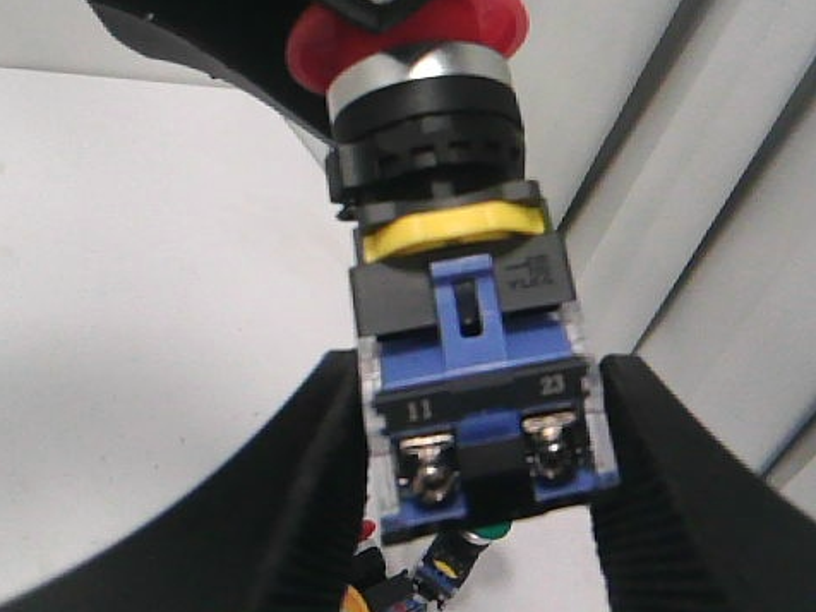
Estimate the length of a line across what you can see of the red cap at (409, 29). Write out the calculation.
Actual span ~ 3.7 cm
Edge pixels: (287, 54), (524, 7)
Span in pixels = sqrt((524 - 287)**2 + (54 - 7)**2) = 242 px
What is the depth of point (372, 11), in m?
0.109
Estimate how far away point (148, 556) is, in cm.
6.6
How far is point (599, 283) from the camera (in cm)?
61.6
